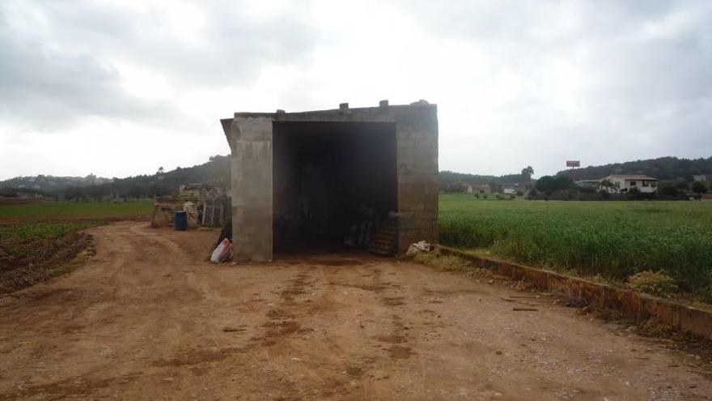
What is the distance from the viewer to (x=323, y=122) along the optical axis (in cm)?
1327

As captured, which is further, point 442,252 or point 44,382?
point 442,252

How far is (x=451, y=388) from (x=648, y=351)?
2422 millimetres

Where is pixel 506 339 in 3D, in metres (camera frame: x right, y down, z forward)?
(1.75, 1.60, 5.74)

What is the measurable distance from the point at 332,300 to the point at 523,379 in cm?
418

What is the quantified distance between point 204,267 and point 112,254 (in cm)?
512

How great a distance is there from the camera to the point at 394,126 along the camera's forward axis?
14555mm

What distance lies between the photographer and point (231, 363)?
499cm

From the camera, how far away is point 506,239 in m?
11.1

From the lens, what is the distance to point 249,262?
12.9 m

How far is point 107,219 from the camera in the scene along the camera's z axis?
38.6 m

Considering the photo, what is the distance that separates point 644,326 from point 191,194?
1144 inches

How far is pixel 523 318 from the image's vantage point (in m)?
6.67

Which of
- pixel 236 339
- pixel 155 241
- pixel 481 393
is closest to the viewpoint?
pixel 481 393

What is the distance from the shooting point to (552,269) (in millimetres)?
8430

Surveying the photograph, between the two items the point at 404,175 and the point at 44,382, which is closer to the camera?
the point at 44,382

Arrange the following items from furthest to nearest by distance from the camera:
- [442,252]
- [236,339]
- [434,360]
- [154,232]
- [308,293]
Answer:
1. [154,232]
2. [442,252]
3. [308,293]
4. [236,339]
5. [434,360]

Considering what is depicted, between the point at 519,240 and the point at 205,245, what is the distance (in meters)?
12.0

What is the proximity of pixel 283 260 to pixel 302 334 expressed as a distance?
7439 millimetres

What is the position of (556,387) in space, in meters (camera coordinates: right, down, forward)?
(1.72, 1.60, 4.24)

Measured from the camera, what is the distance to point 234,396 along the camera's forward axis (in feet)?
13.5

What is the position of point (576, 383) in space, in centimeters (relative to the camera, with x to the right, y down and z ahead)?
(193, 160, 433)
